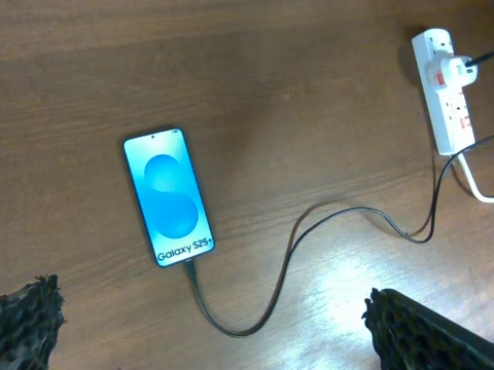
Putting the socket and the phone in a lunchbox without changing their sideways order in the image, on which side does the socket end up: left or right?
Right

To make the socket bump the phone by a sideways shove, should the shove go rightward or leftward, as the camera sees it?
Leftward

